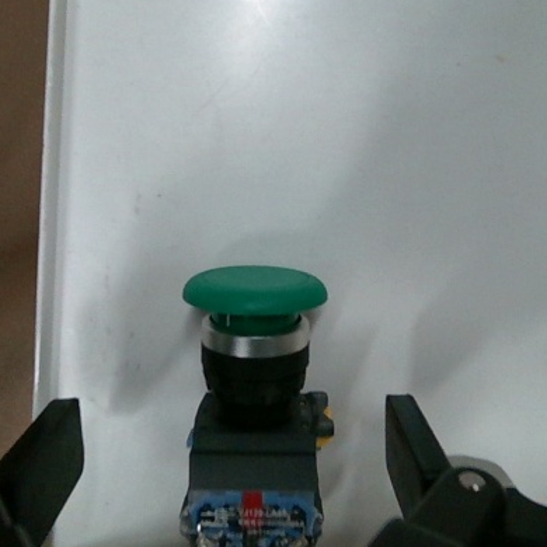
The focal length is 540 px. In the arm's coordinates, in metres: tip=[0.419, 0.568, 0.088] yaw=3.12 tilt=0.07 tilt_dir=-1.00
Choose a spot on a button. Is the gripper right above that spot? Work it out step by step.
Button: at (253, 401)
Going straight down, the gripper lands at: (237, 392)
Error right in the picture ≈ 0.005 m
Error up in the picture ≈ -0.003 m
Picture right, in the arm's axes = (cos(yaw), sin(yaw)) = (cos(3.12), sin(3.12)) = (-1.000, 0.022)
Picture up, in the arm's axes = (-sin(yaw), cos(yaw)) = (-0.022, -1.000)
Move = error right * picture right + error up * picture up = 0.005 * (-1.000, 0.022) + (-0.003) * (-0.022, -1.000) = (-0.005, 0.003) m
Goal = tip + move = (0.419, 0.568) + (-0.005, 0.003) = (0.414, 0.571) m
Length of the move = sqrt((-0.005)^2 + 0.003^2) = 0.006 m
Lined up (within 0.02 m)? 0.006 < 0.02, so yes
